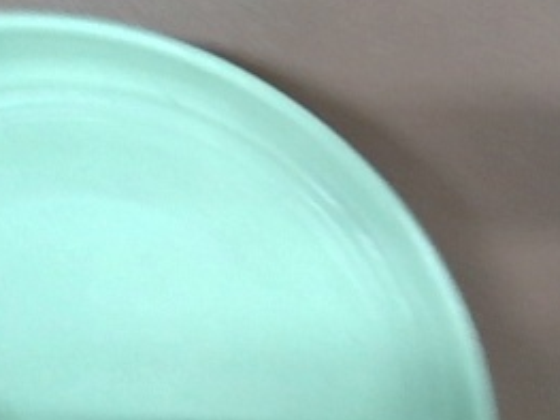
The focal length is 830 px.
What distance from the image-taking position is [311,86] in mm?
195

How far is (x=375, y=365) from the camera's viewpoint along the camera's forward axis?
0.643 ft

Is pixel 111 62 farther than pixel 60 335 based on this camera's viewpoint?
No

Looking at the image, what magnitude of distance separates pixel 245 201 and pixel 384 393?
0.187ft

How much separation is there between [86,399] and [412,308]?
0.09 m

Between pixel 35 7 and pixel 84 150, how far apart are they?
1.37 inches

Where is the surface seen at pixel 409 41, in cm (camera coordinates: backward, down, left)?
(-19.1, -3.8, -3.0)

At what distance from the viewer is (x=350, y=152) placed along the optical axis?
0.545 feet

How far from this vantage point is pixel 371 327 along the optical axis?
0.19 meters

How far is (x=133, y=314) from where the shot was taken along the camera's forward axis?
0.671 feet

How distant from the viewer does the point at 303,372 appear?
20.1cm

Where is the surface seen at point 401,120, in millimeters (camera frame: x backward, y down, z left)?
(-194, -21, -29)

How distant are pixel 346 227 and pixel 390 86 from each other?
0.115ft

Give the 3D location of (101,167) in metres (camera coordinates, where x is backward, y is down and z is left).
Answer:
(-0.198, -0.010, 0.042)

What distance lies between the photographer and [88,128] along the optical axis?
195mm

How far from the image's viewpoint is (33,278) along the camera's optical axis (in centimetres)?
20.5

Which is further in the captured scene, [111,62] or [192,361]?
[192,361]

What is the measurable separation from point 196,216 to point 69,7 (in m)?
0.06

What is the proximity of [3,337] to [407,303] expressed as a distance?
0.10 meters

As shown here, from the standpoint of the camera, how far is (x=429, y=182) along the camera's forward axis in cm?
19.6
